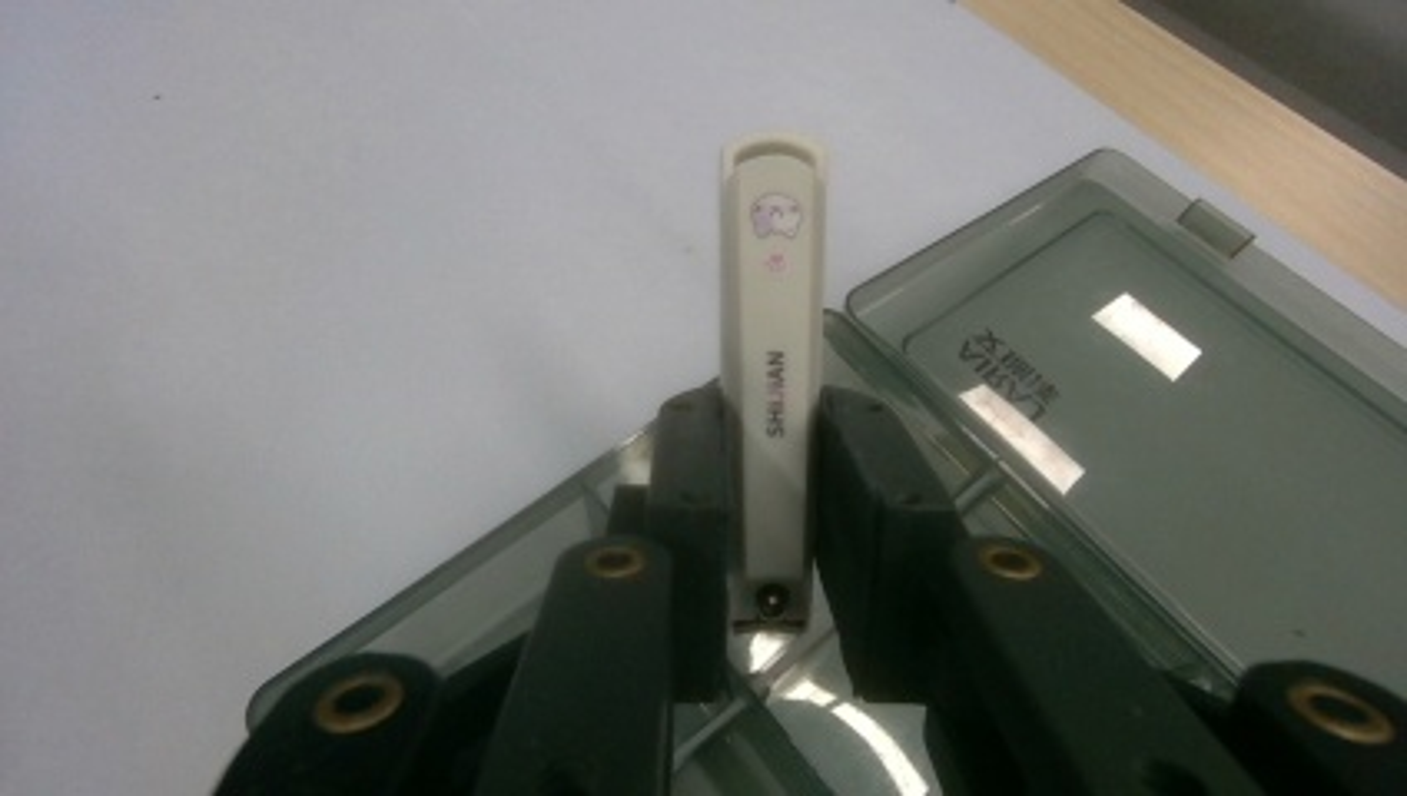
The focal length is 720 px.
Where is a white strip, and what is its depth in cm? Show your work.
Position in the image: (1129, 323)
Edges: (1110, 305), (1188, 367)
Size in pixels = sqrt((1188 - 1110)^2 + (367 - 305)^2) = 100 px
Physical size ≈ 2.7 cm
Depth = focal length * physical size / size in pixels = 720 * 2.7 / 100 = 19.4 cm
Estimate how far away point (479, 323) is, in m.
0.20
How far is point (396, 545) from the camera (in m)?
0.17
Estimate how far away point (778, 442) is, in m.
0.09
